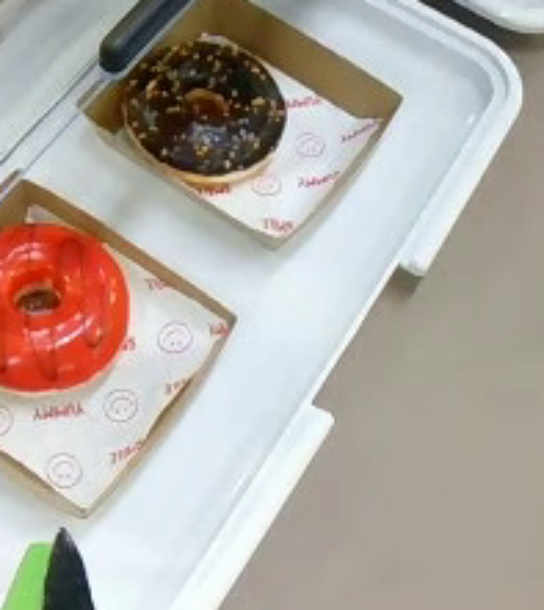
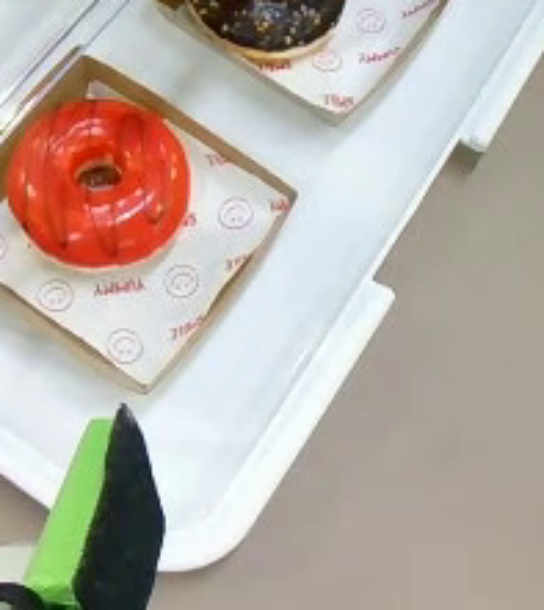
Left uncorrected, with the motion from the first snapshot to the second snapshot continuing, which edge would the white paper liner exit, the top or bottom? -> top
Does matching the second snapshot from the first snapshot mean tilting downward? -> yes
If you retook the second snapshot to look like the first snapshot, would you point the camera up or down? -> up
